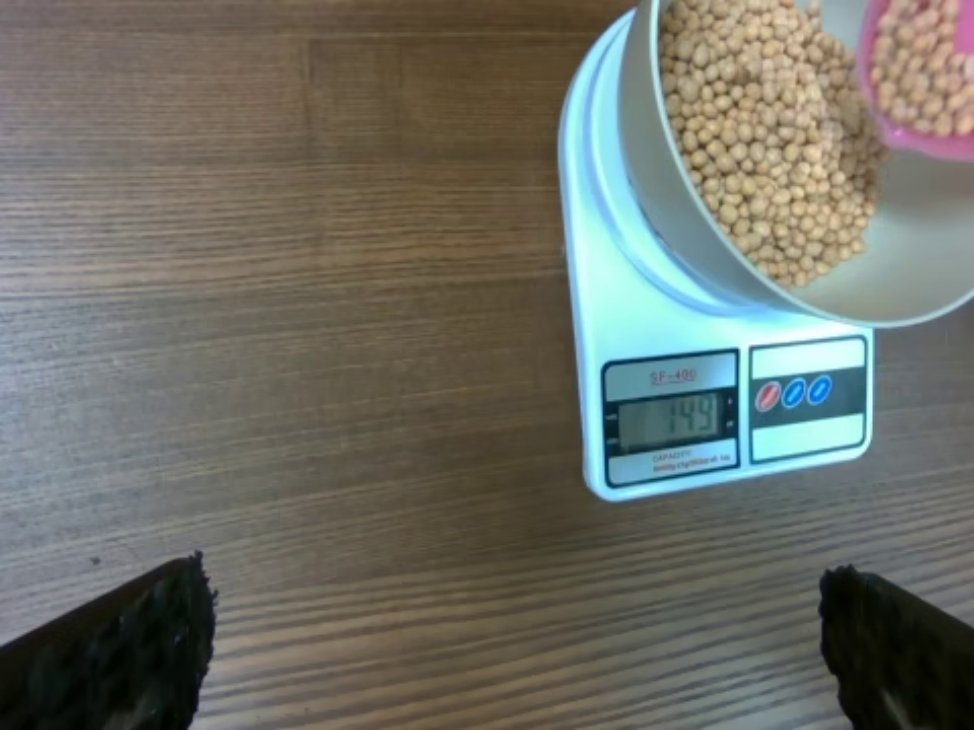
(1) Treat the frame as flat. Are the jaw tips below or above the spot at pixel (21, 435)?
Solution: The jaw tips appear below the spot at pixel (21, 435) in the frame.
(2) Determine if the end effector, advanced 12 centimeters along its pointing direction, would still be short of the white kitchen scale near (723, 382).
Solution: yes
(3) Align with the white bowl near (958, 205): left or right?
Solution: Right, as far as I can tell.
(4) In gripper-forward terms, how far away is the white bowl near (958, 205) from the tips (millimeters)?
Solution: About 192 millimeters, forward only.
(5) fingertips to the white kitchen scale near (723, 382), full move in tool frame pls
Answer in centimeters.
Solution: The gripper should go 8.5 centimeters right, 6.3 centimeters down and 19.0 centimeters forward.
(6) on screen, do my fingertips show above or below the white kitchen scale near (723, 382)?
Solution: In the picture, the fingertips are below the white kitchen scale near (723, 382).
